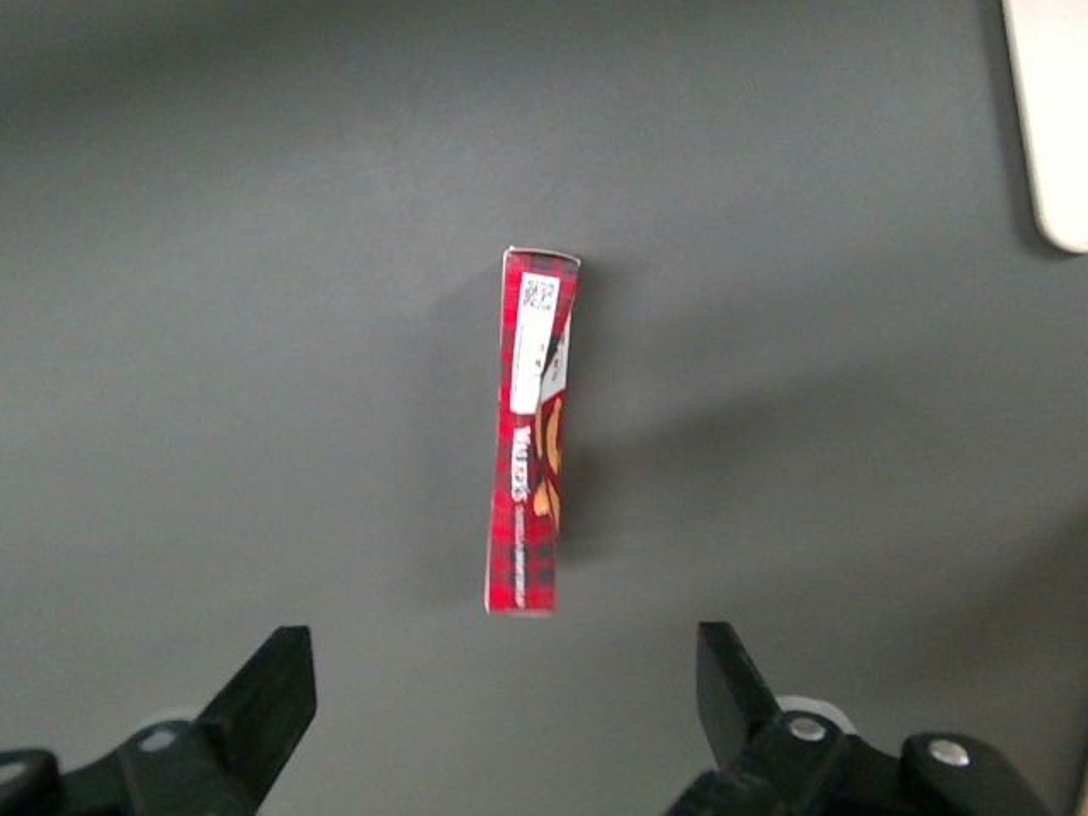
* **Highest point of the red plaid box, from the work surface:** 118mm.
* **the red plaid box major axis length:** 201mm.
